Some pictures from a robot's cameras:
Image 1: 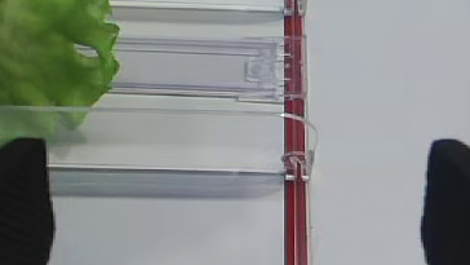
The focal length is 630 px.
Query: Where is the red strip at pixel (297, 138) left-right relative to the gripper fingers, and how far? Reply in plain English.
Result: Close to 2.9 cm to the right.
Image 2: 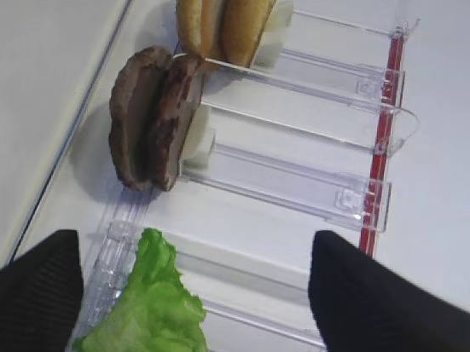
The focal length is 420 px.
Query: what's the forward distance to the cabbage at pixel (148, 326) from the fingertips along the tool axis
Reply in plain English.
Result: 5.6 cm along the approach axis.
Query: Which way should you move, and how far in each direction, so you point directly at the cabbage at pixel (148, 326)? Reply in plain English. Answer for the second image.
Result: You'd go 2.4 cm to the left and 8.0 cm down.
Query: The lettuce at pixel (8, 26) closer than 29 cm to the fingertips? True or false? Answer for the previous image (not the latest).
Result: True.
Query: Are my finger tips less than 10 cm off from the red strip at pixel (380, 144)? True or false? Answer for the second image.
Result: False.
